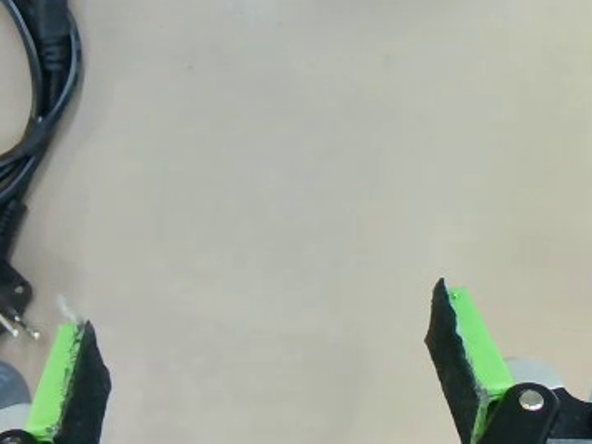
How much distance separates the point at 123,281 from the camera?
290 mm

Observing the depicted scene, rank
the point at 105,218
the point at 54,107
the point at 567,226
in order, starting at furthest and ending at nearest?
the point at 567,226 → the point at 105,218 → the point at 54,107

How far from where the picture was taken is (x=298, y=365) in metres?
0.300

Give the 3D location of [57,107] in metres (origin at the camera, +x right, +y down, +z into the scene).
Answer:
(-0.113, -0.053, 0.267)

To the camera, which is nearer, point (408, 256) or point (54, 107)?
point (54, 107)

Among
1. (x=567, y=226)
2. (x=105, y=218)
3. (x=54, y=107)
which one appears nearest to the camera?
(x=54, y=107)

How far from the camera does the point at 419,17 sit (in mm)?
293

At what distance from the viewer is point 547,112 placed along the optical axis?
302 mm

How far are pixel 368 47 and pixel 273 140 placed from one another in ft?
0.221

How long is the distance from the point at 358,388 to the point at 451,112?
149 mm

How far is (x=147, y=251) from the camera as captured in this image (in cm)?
29.0

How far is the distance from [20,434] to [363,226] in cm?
22.3

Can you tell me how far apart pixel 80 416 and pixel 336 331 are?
200 millimetres

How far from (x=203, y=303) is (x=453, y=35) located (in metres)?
0.186

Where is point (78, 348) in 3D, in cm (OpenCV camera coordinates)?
(-4.6, 2.7, 12.0)

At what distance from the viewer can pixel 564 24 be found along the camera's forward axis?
0.985ft

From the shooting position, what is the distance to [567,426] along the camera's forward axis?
9.5 centimetres

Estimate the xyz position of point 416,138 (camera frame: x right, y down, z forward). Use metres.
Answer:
(0.061, -0.041, 0.297)

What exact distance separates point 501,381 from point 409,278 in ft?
0.652

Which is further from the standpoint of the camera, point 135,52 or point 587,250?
point 587,250

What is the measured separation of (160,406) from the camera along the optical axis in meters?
0.296

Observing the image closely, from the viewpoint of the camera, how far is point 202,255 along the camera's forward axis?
0.959ft
